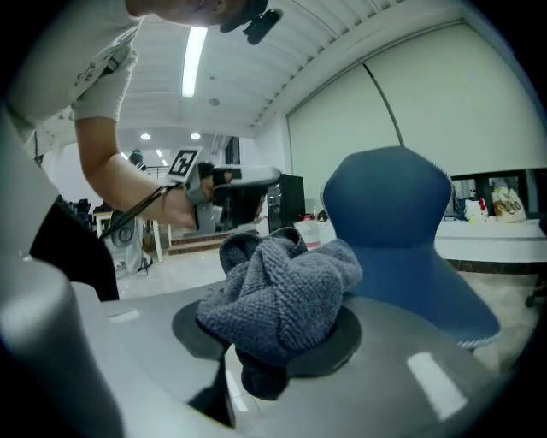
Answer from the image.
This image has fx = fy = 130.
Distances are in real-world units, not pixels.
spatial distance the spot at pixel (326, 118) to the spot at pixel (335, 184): 1.97 m
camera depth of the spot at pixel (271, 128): 2.60 m
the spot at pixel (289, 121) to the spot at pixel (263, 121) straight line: 0.79 m
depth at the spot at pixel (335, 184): 0.48 m
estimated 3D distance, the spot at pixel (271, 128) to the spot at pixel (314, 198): 1.90 m
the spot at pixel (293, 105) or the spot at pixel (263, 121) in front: the spot at pixel (293, 105)
